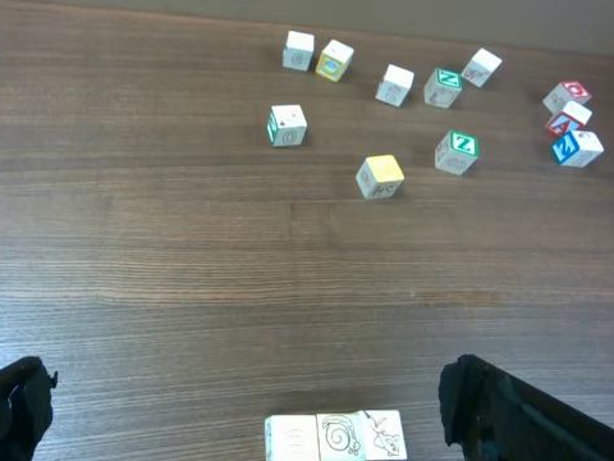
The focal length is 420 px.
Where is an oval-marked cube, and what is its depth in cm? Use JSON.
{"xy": [457, 149], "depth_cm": 42.3}
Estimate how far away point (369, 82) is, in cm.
50.3
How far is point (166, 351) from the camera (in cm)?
31.1
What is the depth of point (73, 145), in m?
0.393
